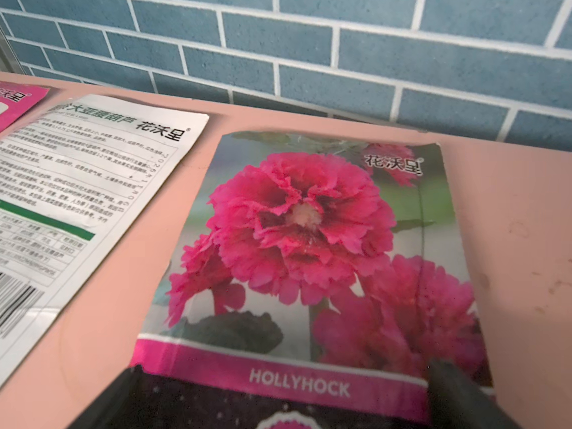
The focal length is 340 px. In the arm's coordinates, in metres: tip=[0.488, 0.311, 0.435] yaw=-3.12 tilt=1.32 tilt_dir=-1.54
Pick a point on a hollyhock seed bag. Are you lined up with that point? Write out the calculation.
Hollyhock seed bag: at (302, 227)
Spot straight below the gripper: (280, 377)
Offset right in the image ≈ 0.009 m
Offset up in the image ≈ 0.052 m
Image right, in the arm's axes = (cos(yaw), sin(yaw)) = (cos(-3.12), sin(-3.12)) = (-1.000, -0.022)
Image up, in the arm's axes = (-sin(yaw), cos(yaw)) = (0.022, -1.000)
Move = offset right * image right + offset up * image up = 0.009 * (-1.000, -0.022) + 0.052 * (0.022, -1.000) = (-0.008, -0.052) m
Target = tip + move = (0.488, 0.311) + (-0.008, -0.052) = (0.480, 0.259) m
Length of the move = sqrt((-0.008)^2 + (-0.052)^2) = 0.053 m
Lined up (within 0.02 m)? 0.053 >= 0.02, so no
